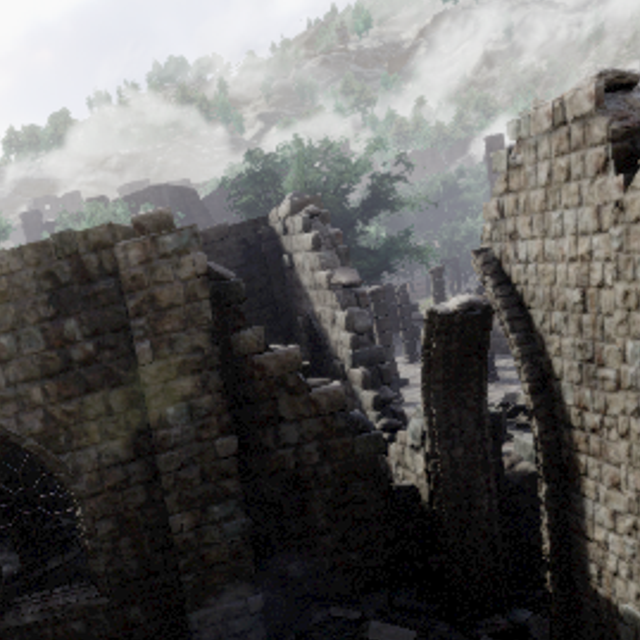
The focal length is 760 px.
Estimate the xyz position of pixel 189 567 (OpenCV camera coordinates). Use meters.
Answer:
(-2.17, 4.13, 12.08)

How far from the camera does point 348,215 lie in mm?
44779

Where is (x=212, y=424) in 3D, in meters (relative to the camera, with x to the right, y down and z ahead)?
(-1.73, 1.70, 12.07)

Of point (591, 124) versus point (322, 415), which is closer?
point (591, 124)

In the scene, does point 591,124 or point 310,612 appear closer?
point 591,124

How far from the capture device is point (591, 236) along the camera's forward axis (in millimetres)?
8259

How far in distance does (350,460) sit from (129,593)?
4.45 metres

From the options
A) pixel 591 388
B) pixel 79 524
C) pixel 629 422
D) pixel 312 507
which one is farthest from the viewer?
pixel 312 507

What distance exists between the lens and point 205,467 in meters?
12.1

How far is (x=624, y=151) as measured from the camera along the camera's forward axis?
785cm

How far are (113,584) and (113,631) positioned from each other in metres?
0.90

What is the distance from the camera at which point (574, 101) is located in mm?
8213

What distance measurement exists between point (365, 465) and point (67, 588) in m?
5.60

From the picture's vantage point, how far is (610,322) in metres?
8.12

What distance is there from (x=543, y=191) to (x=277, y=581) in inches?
299

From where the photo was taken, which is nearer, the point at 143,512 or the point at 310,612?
the point at 143,512

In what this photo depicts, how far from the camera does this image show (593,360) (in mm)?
8450

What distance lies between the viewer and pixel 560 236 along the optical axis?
877 cm

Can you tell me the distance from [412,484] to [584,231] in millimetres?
6415

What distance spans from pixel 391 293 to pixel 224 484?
32.4 meters

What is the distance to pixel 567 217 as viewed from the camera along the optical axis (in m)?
8.61

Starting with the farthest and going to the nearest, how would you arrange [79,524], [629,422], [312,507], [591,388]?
[312,507]
[79,524]
[591,388]
[629,422]

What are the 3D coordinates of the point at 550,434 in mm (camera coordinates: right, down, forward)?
(2591, 1393, 9248)
